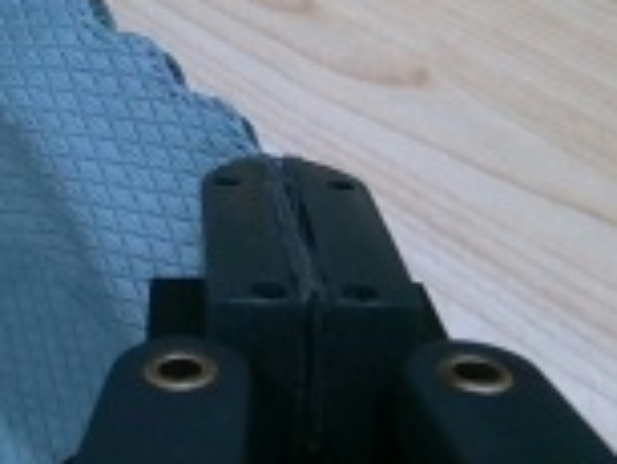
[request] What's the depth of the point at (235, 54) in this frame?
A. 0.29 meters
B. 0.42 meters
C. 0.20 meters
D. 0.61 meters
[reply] C. 0.20 meters
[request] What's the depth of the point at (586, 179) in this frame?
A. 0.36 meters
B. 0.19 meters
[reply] B. 0.19 meters
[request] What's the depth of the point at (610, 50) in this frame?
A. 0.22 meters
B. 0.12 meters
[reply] A. 0.22 meters
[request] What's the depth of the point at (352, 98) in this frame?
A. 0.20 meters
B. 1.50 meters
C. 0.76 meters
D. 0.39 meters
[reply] A. 0.20 meters
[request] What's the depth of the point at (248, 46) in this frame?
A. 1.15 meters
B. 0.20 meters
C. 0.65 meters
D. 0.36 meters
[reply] B. 0.20 meters
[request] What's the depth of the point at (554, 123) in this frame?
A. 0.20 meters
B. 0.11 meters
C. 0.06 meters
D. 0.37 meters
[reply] A. 0.20 meters
